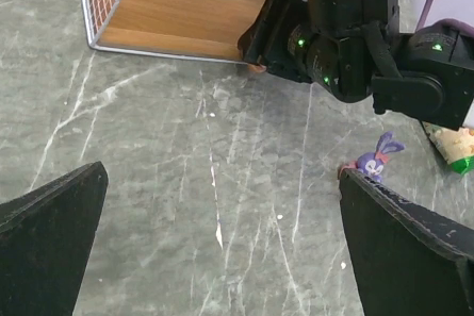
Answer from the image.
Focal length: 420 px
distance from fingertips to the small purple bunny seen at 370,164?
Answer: 442 mm
